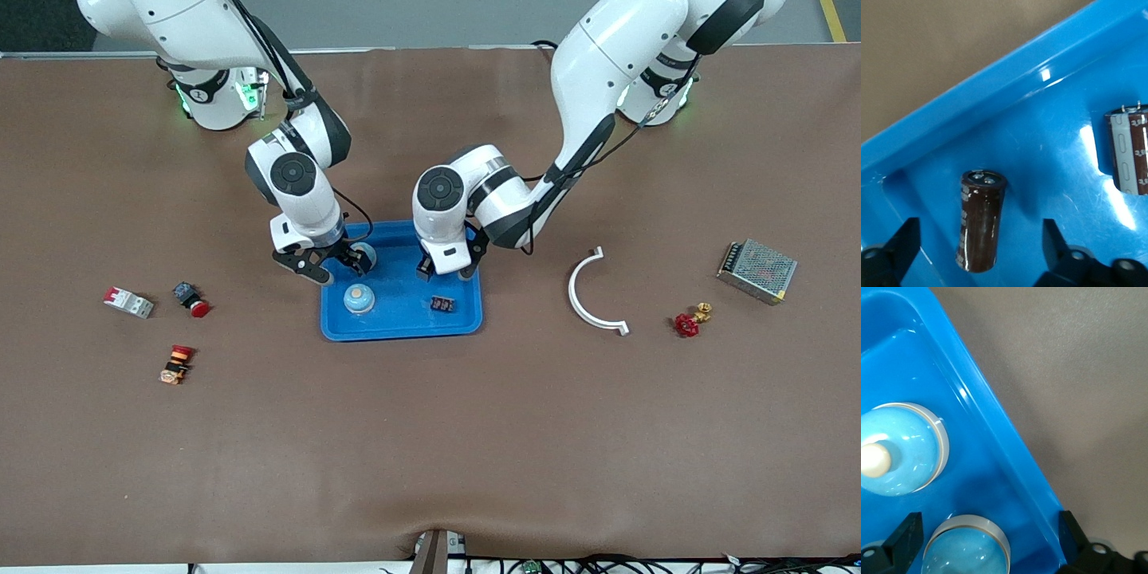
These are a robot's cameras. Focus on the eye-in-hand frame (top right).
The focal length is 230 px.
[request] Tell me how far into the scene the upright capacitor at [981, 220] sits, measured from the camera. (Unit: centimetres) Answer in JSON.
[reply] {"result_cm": 13.7}
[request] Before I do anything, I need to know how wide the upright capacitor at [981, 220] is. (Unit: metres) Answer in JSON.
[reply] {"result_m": 0.024}
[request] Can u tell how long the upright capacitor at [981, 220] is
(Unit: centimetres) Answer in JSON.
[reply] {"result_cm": 6.6}
